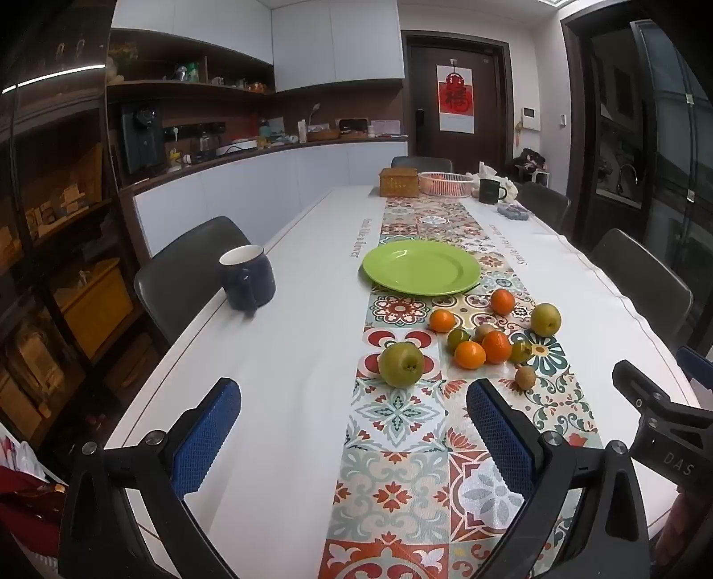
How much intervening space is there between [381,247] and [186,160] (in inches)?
50.71

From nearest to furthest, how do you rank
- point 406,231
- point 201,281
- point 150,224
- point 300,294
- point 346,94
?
point 300,294 < point 201,281 < point 406,231 < point 150,224 < point 346,94

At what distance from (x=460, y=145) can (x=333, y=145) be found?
116.8 cm

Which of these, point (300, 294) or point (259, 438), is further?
point (300, 294)

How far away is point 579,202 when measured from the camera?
55.79 inches

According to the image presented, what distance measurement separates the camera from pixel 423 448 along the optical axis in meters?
0.224

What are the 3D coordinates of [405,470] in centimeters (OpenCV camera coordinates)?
(4.6, 14.8, 20.8)

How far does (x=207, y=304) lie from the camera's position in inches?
17.90

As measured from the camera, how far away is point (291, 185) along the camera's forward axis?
6.321 feet

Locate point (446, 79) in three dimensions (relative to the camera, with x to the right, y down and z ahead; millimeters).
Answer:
(829, -1993, 1737)

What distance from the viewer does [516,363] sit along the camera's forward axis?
296 millimetres

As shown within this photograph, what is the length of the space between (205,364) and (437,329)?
12.50 inches

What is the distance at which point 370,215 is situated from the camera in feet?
2.703

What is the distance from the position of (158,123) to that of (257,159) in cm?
66.3

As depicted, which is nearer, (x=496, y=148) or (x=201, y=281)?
(x=201, y=281)

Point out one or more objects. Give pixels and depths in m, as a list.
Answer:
- empty green plate (421, 267): 0.506 m
- green apple (401, 363): 0.267 m
- yellowish pear (545, 319): 0.307 m
- dark blue mug (246, 276): 0.381 m
- small brown fruit (526, 377): 0.253 m

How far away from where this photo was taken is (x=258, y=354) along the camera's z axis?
0.346m

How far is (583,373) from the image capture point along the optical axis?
25.9 centimetres
